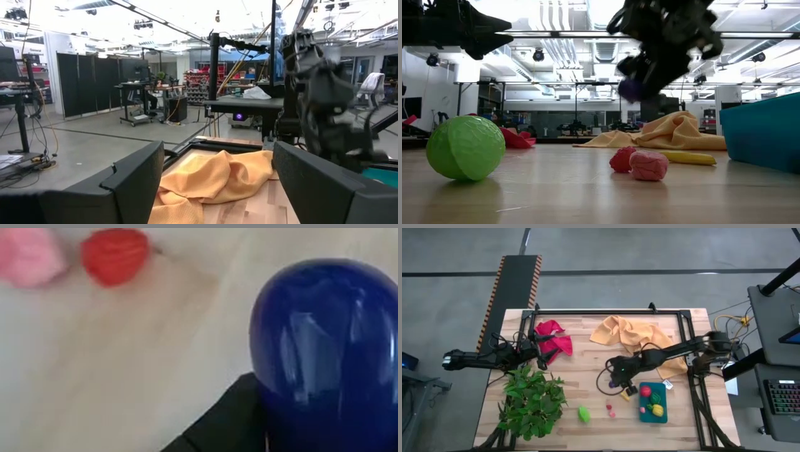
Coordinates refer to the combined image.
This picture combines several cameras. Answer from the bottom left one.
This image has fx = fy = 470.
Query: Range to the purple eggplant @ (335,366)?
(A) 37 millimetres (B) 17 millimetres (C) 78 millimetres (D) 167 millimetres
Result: (C) 78 millimetres
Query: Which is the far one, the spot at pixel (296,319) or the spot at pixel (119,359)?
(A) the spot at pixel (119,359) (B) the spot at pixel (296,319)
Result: (A) the spot at pixel (119,359)
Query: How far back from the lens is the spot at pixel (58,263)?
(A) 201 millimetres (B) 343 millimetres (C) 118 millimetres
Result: (A) 201 millimetres
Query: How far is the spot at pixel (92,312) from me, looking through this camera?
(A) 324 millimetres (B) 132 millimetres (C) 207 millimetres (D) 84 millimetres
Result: (C) 207 millimetres
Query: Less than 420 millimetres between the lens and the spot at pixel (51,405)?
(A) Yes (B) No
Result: (A) Yes
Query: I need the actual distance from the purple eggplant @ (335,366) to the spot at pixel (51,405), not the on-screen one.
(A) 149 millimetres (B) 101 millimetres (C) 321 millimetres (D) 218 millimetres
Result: (A) 149 millimetres
